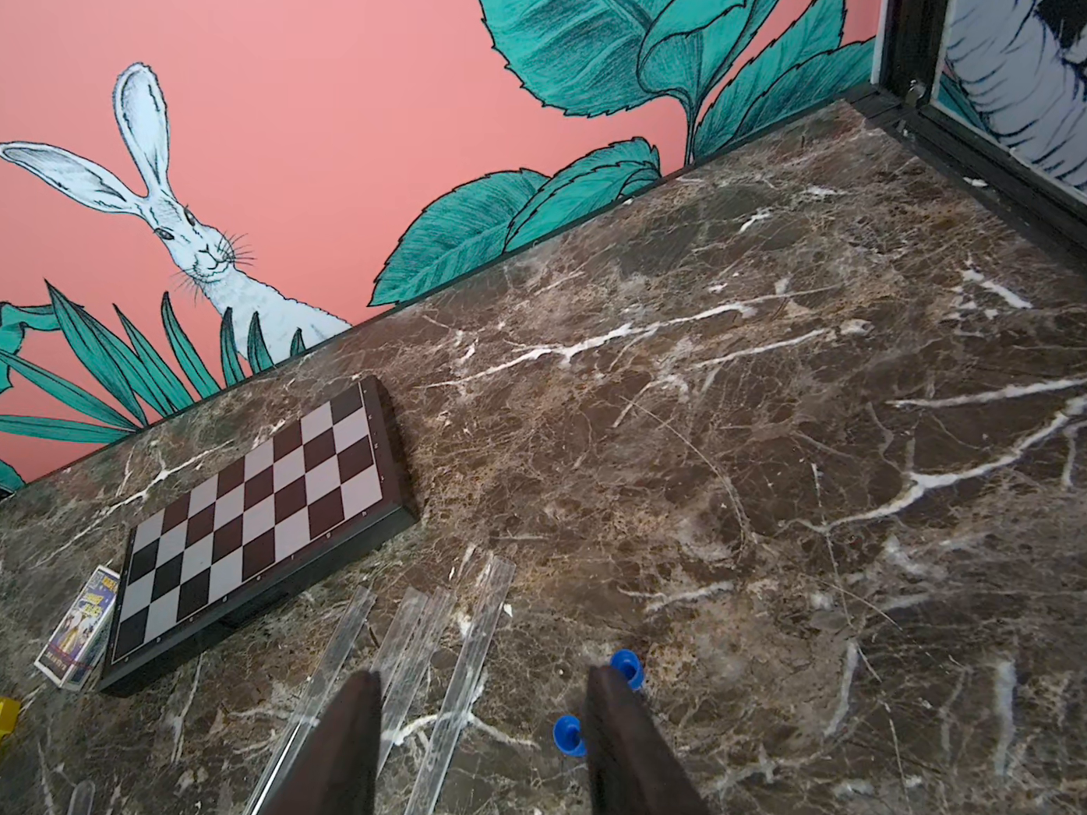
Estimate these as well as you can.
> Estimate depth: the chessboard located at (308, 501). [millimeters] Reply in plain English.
The chessboard located at (308, 501) sits 422 millimeters from the camera.
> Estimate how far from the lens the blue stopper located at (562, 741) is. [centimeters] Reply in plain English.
The blue stopper located at (562, 741) appears at a camera distance of 26.3 centimeters.
